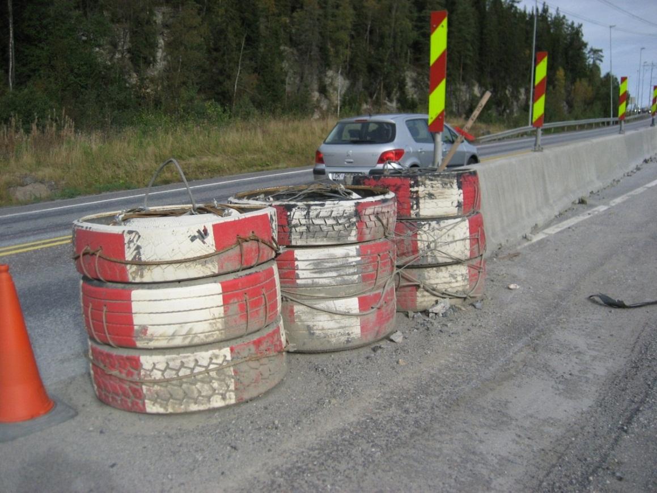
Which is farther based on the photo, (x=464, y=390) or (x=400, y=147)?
(x=400, y=147)

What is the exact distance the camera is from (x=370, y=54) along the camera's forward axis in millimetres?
55781

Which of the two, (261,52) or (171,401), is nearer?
(171,401)

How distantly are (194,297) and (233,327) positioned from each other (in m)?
0.29

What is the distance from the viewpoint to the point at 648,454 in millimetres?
3271

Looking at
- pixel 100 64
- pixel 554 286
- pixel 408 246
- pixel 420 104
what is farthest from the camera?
pixel 420 104

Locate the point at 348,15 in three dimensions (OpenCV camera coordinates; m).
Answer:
(1.62, -18.40, 52.03)

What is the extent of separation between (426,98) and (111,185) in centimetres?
4879

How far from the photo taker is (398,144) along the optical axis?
1094cm

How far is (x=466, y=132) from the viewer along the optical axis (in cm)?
656

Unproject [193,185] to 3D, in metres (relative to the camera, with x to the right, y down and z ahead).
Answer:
(-3.31, -1.49, 15.98)

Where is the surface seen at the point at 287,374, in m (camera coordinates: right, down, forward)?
(-0.27, 0.82, 4.21)

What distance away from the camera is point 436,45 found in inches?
306

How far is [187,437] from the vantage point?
3.41m

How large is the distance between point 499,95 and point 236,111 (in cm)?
4878

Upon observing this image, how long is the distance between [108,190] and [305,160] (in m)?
8.15

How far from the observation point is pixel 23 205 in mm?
13266

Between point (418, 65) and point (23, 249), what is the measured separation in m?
60.2

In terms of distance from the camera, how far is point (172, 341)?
348cm

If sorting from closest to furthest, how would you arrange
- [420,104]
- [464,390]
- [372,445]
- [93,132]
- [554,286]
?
[372,445], [464,390], [554,286], [93,132], [420,104]

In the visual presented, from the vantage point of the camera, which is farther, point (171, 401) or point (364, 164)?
point (364, 164)

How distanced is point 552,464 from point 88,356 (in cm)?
260

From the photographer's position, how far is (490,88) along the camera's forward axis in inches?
2849
